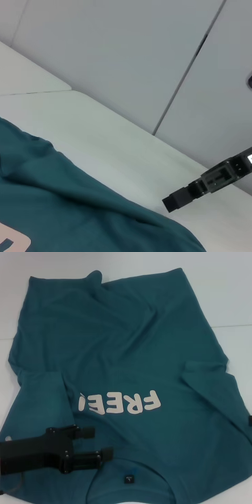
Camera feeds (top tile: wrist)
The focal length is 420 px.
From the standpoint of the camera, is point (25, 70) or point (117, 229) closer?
point (117, 229)

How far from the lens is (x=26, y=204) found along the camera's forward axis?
0.397m

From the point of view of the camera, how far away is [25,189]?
41.2cm

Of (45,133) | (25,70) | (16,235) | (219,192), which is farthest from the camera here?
(25,70)

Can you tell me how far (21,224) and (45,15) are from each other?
0.619 m

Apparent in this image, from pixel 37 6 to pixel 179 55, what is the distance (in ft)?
1.090

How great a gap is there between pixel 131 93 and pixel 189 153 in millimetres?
165

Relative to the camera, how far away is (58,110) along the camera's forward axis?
700mm

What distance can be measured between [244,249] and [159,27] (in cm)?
44.0

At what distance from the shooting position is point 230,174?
0.478 m

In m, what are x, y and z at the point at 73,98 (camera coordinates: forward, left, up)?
(0.807, 0.103, 0.054)

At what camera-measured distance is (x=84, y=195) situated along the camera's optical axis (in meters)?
0.442

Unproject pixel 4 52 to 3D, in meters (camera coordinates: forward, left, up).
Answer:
(0.863, 0.254, 0.154)

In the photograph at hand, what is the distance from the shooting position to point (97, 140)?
66.0cm

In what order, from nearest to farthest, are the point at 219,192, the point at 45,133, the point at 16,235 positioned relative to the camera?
the point at 16,235
the point at 45,133
the point at 219,192

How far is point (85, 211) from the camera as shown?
0.433 meters

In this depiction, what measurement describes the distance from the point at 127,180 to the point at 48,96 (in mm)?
255

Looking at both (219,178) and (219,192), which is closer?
(219,178)

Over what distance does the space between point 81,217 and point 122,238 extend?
0.045 m

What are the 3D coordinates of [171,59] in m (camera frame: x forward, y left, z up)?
(0.803, -0.087, 0.128)

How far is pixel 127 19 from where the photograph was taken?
0.824m

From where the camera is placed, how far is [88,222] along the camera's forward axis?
1.380ft

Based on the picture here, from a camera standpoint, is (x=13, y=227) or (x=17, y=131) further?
(x=17, y=131)
